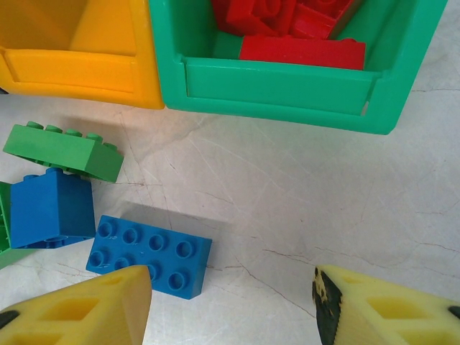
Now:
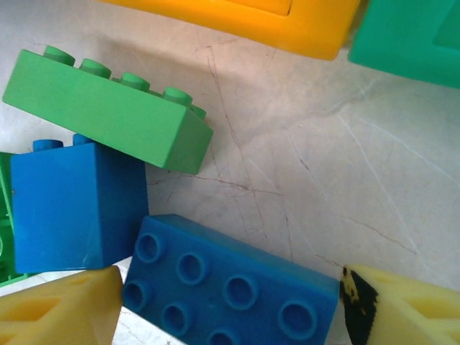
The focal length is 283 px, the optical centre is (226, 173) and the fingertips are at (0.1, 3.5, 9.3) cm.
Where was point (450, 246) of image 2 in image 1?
[249, 196]
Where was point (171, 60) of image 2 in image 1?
[100, 122]
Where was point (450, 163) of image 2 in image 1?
[243, 153]
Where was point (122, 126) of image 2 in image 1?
[65, 154]
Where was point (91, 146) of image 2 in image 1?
[54, 173]
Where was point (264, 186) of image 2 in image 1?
[152, 182]
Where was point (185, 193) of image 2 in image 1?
[110, 193]
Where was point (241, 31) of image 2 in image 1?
[119, 102]
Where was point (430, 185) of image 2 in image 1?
[235, 165]
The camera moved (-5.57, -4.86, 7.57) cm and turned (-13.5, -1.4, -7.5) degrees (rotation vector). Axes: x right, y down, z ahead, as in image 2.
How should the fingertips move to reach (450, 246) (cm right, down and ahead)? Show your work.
In image 1: (249, 196)
Lens distortion: small
Corrected for the turn = (249, 196) rotated by (13.5, 1.4, 7.5) degrees = (257, 132)
Disparity in x = 257 - 450 = -193 px
Pixels from centre = 257 - 226 = 31 px
Depth = (focal length · move right - pixels from centre · move ahead) / disparity = (283 · (-5.57) - 31 · 7.57) / (-193) = (-1576.31 - 234.67) / (-193) = -1810.98 / (-193) = 9.4 cm
Right of the camera = (x - centre x) · depth / focal length = (450 - 226) · 9.4 / 283 = 7.4 cm
Down from the camera = (y - centre y) · depth / focal length = (246 - 173) · 9.4 / 283 = 2.4 cm
From the fingertips = (right, down, depth) - fingertips = (7.4, 2.4, 9.4) - (0.1, 3.5, 9.3) = (7.3, -1.1, 0.1) cm
Would the fingertips close on that exact spot? no
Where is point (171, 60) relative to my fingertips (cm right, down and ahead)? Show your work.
In image 1: (100, 122)
Lens distortion: small
Corrected for the turn = (100, 122) rotated by (13.5, 1.4, 7.5) degrees = (111, 32)
Disparity in x = 111 - 171 = -60 px
Pixels from centre = 111 - 226 = -115 px
Depth = (focal length · move right - pixels from centre · move ahead) / disparity = (283 · (-5.57) - (-115) · 7.57) / (-60) = (-1576.31 - (-870.55)) / (-60) = -705.76 / (-60) = 11.8 cm
Right of the camera = (x - centre x) · depth / focal length = (171 - 226) · 11.8 / 283 = -2.3 cm
Down from the camera = (y - centre y) · depth / focal length = (60 - 173) · 11.8 / 283 = -4.7 cm
From the fingertips = (right, down, depth) - fingertips = (-2.3, -4.7, 11.8) - (0.1, 3.5, 9.3) = (-2.4, -8.2, 2.5) cm
Would the fingertips close on that exact spot? no
